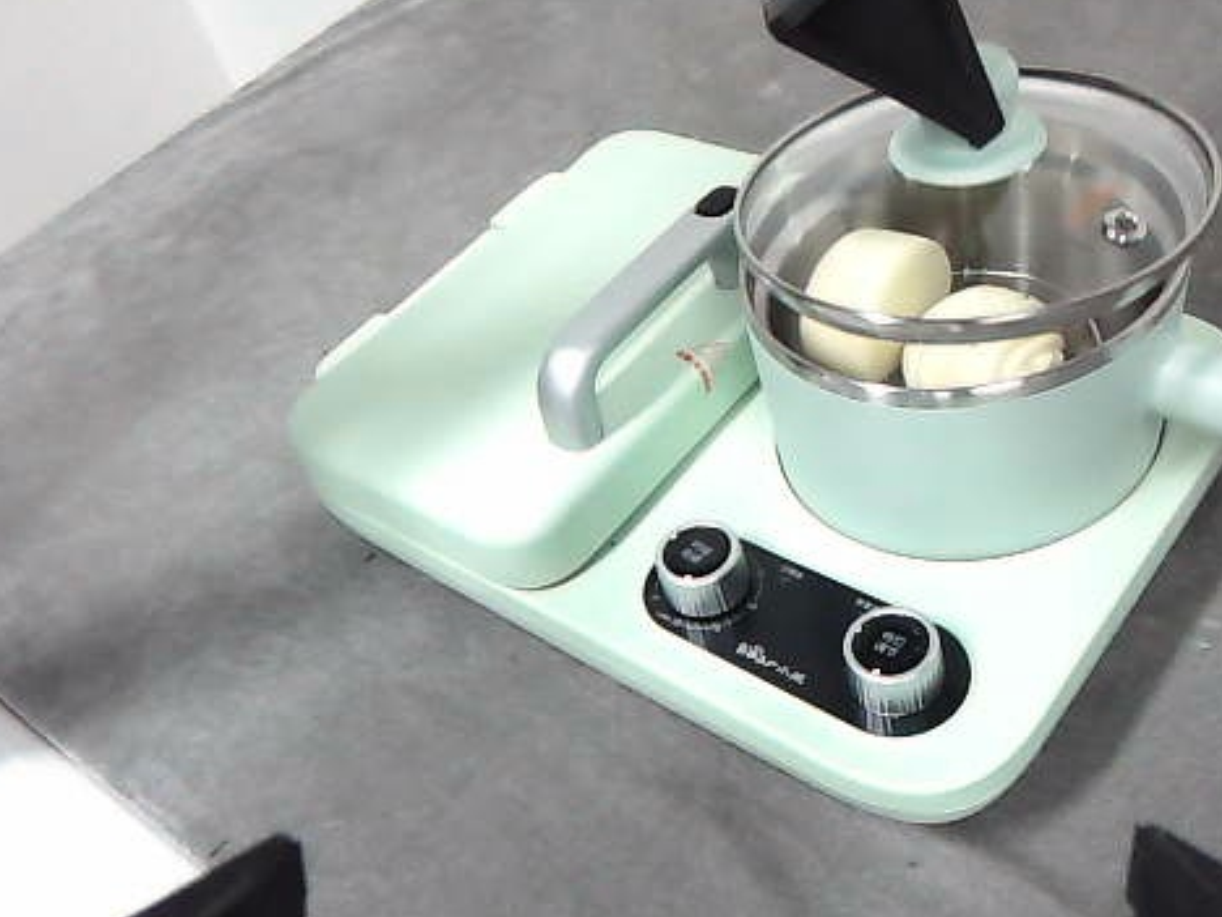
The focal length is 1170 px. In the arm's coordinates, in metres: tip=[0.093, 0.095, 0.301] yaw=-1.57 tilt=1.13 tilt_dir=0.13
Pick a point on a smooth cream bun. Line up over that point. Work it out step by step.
Smooth cream bun: pixel (876, 293)
Where the gripper would land: below the picture
Gap right in the picture ~ 0.021 m
Gap up in the picture ~ 0.315 m
Picture right, in the arm's axes = (cos(yaw), sin(yaw)) = (cos(-1.57), sin(-1.57)) = (0.001, -1.000)
Picture up, in the arm's axes = (-sin(yaw), cos(yaw)) = (1.000, 0.001)
Move = gap right * picture right + gap up * picture up = 0.021 * (0.001, -1.000) + 0.315 * (1.000, 0.001) = (0.315, -0.021) m
New position = tip + move = (0.093, 0.095) + (0.315, -0.021) = (0.408, 0.074) m
Distance to move = sqrt(0.315**2 + (-0.021)**2) = 0.316 m
Lined up to begin with (within 0.02 m)? 0.316 >= 0.02, so no
